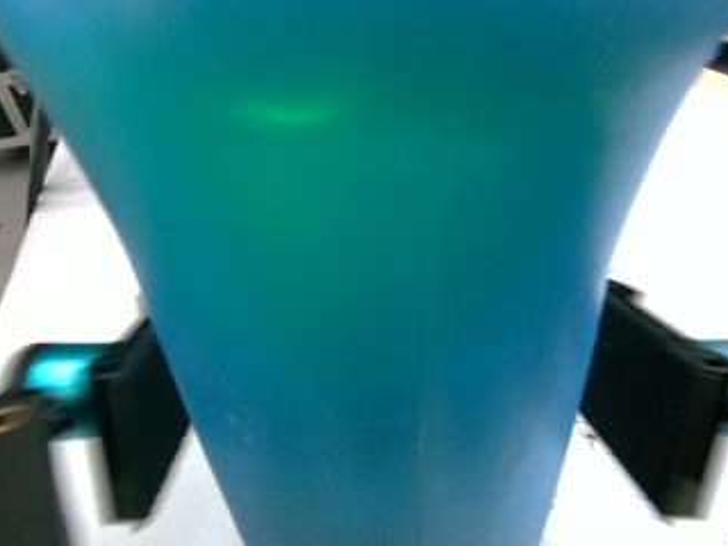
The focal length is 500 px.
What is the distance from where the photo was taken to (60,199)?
317 mm

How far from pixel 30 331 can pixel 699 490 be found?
0.253m

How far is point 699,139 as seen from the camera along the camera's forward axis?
35.6 centimetres

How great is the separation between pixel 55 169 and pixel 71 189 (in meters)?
0.041

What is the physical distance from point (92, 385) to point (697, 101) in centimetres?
48.2

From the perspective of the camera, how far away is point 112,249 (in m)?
0.272

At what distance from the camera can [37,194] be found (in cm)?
32.1

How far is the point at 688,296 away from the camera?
0.762 feet

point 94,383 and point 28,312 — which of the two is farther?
point 28,312

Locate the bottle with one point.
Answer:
[349, 260]

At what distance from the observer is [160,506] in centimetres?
16.0

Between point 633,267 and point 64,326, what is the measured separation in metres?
0.274

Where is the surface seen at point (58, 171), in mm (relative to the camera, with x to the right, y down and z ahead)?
(-226, -75, 348)

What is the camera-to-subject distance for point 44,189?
0.327m

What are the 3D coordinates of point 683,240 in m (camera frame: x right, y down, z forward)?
(0.164, -0.017, 0.265)

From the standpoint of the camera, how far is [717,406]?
6.8 cm

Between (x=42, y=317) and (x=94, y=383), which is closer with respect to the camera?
(x=94, y=383)
